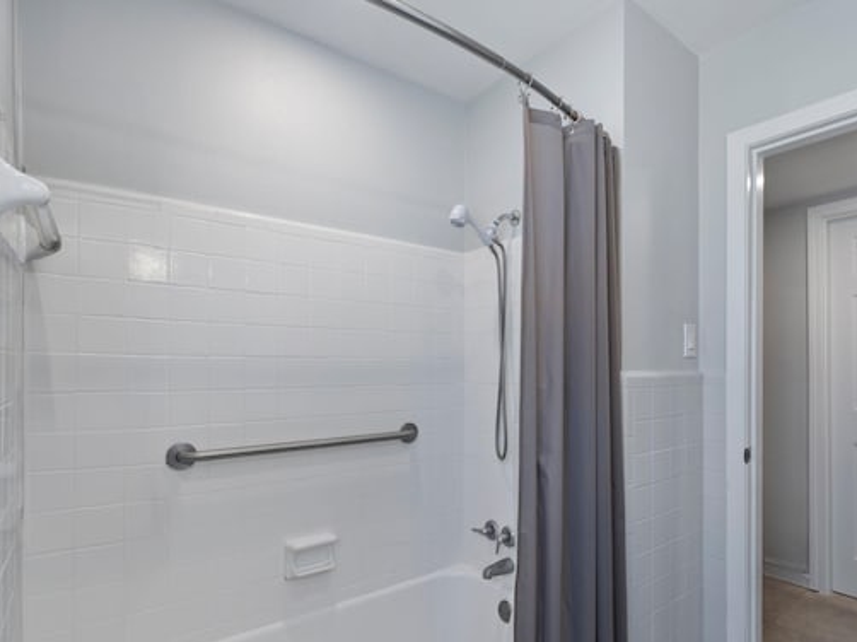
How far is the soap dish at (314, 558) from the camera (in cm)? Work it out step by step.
Edge pixels: (284, 555), (336, 555)
True size ≈ 17.8 cm
Size in the image = 336 - 284 = 52 px
Focal length ≈ 490 px
Distance from the camera = focal length · true size / size in the image = 490 · 17.8 / 52 = 167.7 cm
